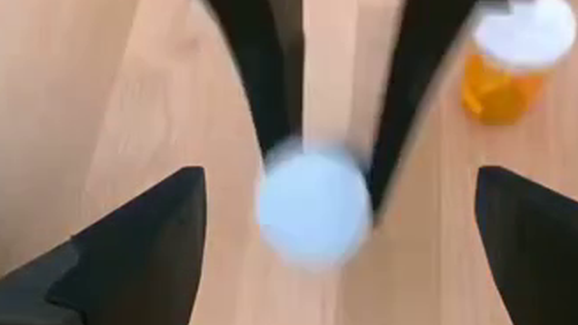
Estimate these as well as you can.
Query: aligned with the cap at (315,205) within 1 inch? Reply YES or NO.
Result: YES
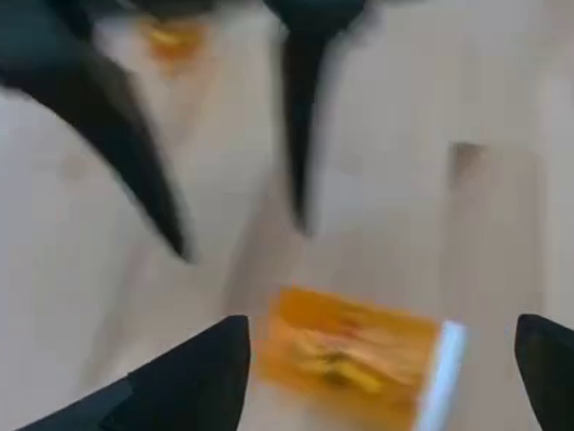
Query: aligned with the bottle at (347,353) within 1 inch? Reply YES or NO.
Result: NO
